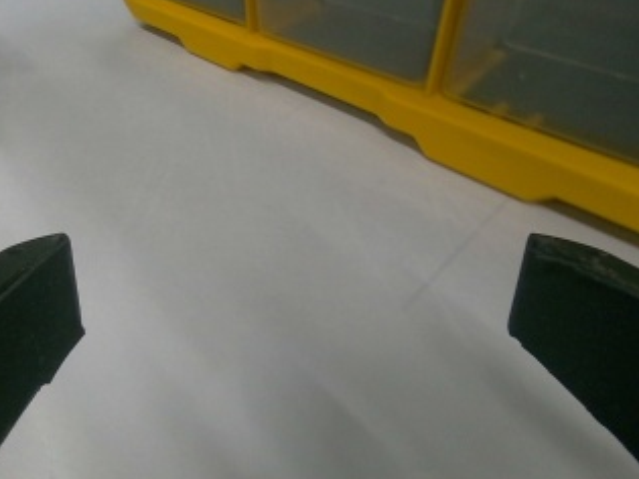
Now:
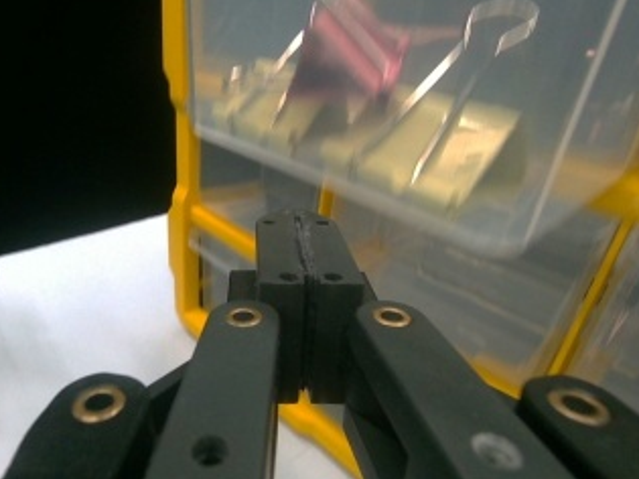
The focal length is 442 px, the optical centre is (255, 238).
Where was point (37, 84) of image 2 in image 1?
out of view
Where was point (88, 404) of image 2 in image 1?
on the gripper
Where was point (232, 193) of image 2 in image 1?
out of view
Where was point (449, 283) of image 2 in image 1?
out of view
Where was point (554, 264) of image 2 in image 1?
out of view
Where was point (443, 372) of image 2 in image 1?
on the gripper
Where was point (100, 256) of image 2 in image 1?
out of view
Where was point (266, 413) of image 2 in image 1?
on the gripper
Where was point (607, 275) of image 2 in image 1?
out of view
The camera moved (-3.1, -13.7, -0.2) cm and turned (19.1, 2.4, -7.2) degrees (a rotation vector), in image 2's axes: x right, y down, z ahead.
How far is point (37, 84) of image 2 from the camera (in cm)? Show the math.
Match in image 1: out of view, so can't triangulate
Depth ≈ 86.8 cm
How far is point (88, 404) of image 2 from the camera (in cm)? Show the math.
Match in image 1: it moves with the camera, so can't triangulate
Depth ≈ 6.0 cm
